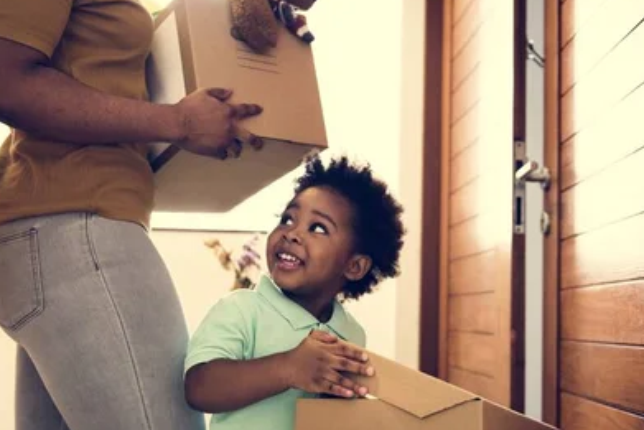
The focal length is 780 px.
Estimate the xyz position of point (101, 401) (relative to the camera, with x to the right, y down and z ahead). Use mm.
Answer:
(-265, 224, 933)

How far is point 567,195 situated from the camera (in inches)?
60.4

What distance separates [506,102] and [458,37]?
0.69 meters

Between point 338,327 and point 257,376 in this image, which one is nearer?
point 257,376

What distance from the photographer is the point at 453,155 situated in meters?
2.40

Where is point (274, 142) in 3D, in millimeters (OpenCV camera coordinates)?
(-70, -106, 1142)

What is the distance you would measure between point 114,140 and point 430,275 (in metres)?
1.67

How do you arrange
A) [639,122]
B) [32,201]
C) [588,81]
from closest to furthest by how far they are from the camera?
[32,201] → [639,122] → [588,81]

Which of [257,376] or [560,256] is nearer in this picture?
[257,376]

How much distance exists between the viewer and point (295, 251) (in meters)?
1.35

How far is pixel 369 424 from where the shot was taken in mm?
1004

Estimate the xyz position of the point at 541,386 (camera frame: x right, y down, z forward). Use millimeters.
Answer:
(478, 374, 1711)

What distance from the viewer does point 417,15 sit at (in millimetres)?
2624

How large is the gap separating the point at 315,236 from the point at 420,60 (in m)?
1.38

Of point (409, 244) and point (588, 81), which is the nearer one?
point (588, 81)

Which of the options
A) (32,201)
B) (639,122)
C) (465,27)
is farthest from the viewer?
(465,27)

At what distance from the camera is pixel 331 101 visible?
2.68 m

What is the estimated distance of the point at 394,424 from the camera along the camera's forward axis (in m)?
1.00

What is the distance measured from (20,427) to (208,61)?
1.95 ft

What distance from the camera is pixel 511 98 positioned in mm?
1708

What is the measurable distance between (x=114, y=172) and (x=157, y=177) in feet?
0.63

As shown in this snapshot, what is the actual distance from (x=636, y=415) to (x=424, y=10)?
1.75m

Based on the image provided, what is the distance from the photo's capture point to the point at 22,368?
3.71ft
